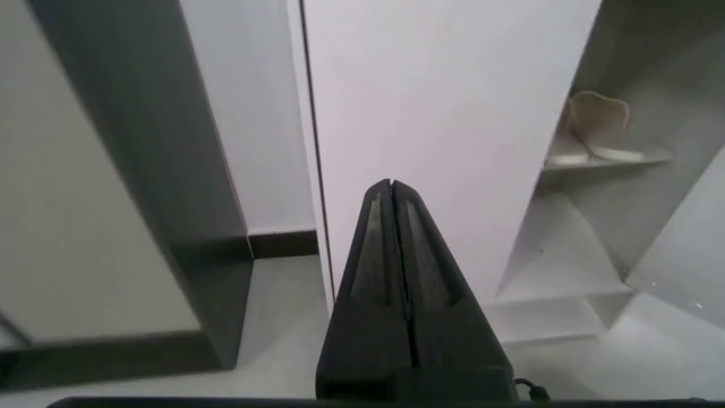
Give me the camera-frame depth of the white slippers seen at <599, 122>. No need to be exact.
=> I'd estimate 50 centimetres.
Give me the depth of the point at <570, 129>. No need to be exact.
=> I'd estimate 50 centimetres.
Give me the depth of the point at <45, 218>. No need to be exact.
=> I'd estimate 37 centimetres.
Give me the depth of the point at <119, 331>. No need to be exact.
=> I'd estimate 49 centimetres.
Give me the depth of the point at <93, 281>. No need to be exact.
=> I'd estimate 43 centimetres.
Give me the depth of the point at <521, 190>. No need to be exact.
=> I'd estimate 40 centimetres.
